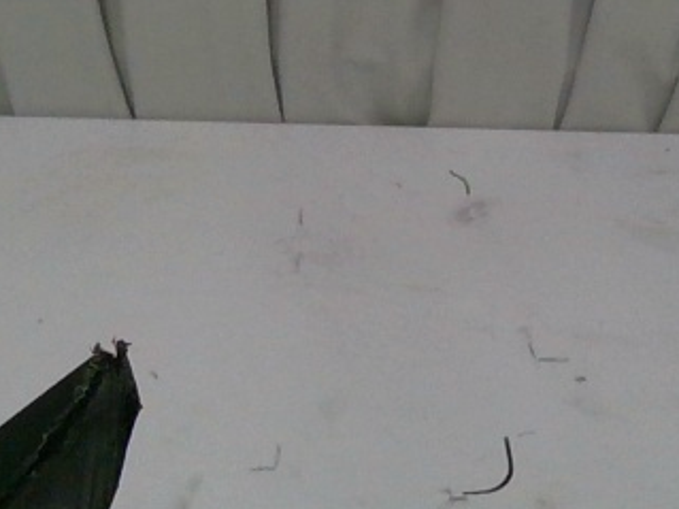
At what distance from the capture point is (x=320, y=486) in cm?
40.7

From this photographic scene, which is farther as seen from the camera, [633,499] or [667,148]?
[667,148]

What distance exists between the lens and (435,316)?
506 millimetres

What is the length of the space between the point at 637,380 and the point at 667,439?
0.042 meters

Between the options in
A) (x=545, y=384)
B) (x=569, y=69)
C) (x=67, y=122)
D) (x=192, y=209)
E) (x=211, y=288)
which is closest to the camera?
(x=545, y=384)

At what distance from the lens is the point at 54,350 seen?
483 millimetres

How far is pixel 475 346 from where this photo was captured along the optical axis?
1.593ft

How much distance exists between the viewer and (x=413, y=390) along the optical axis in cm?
45.6

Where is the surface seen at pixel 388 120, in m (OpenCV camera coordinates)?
(0.041, -0.111, 0.693)

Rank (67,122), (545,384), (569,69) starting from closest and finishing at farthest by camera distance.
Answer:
(545,384) < (569,69) < (67,122)

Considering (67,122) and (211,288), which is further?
(67,122)

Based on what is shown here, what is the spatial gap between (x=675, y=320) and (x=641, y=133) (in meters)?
0.240

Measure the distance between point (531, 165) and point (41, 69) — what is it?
38.8cm

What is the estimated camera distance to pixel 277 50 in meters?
0.651

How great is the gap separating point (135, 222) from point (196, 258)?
2.45 inches

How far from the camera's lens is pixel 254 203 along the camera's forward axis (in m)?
0.604

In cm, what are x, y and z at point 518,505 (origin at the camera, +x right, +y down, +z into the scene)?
(8.3, 11.5, 39.6)

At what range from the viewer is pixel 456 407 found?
44.6 cm

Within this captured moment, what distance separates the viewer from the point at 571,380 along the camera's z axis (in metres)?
0.461

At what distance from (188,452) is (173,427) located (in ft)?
0.062

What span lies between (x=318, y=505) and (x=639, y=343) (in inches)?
8.31

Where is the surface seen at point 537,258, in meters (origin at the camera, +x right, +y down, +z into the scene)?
(0.130, 0.002, 0.551)

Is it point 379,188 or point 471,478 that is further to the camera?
point 379,188
